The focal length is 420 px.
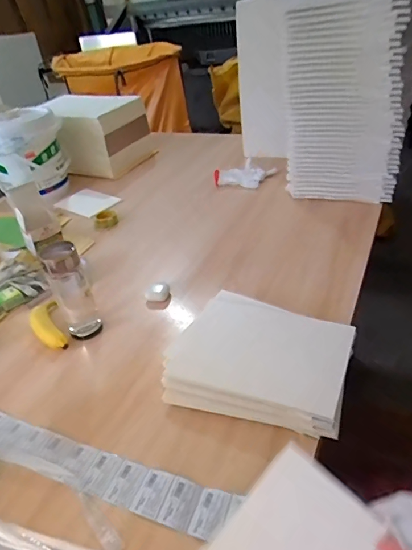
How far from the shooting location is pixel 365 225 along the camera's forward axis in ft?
3.364

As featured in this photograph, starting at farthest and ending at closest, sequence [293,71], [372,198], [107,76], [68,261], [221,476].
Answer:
[107,76]
[372,198]
[293,71]
[68,261]
[221,476]

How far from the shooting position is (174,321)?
839mm

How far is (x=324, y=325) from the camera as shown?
2.302ft

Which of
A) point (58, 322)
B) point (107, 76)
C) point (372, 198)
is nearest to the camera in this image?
point (58, 322)

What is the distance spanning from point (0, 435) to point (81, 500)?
0.614ft

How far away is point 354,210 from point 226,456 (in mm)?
759

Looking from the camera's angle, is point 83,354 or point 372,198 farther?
point 372,198

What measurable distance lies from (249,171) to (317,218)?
34.6 cm

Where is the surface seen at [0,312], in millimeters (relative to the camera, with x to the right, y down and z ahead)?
(-444, 80, 910)

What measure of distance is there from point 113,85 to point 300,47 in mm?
1548

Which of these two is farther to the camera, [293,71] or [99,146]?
[99,146]

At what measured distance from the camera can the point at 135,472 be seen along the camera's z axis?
57.8 centimetres

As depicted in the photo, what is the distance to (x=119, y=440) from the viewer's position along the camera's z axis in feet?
2.061

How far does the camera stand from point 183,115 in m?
2.743

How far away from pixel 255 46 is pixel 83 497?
119.5 cm

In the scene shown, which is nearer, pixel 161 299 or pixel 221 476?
pixel 221 476

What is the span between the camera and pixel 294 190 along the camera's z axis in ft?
3.957

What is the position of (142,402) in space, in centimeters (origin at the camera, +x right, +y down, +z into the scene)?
(-10.1, 20.2, 67.1)

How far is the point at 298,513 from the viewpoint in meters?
0.402

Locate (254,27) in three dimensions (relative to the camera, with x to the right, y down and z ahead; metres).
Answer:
(0.135, -0.694, 1.184)

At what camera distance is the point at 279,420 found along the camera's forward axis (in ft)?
1.969

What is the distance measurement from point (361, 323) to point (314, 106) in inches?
47.71
